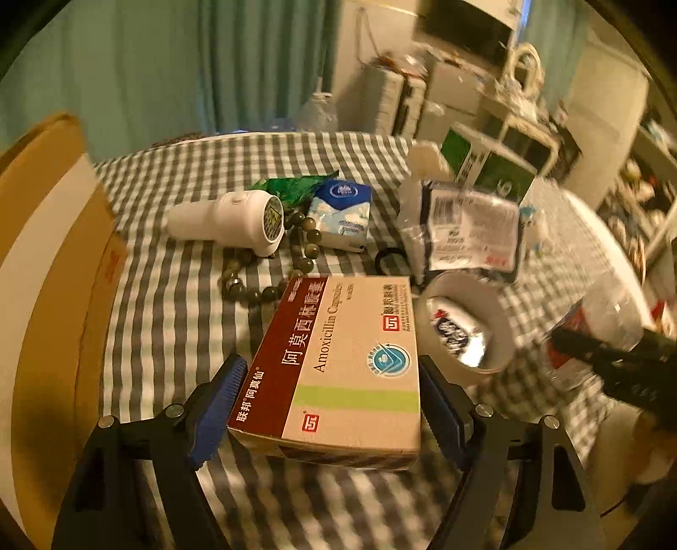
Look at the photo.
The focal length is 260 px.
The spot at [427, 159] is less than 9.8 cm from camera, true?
No.

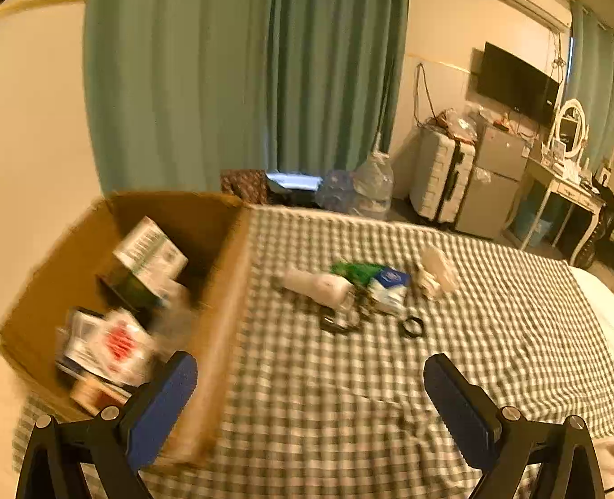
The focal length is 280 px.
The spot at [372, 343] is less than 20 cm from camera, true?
No.

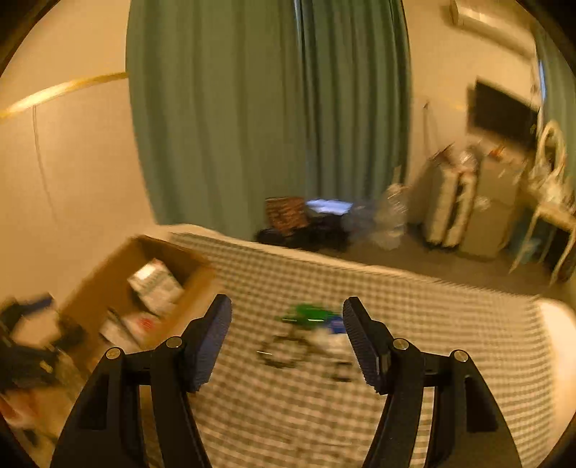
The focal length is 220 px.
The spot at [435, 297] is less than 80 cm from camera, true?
Yes.

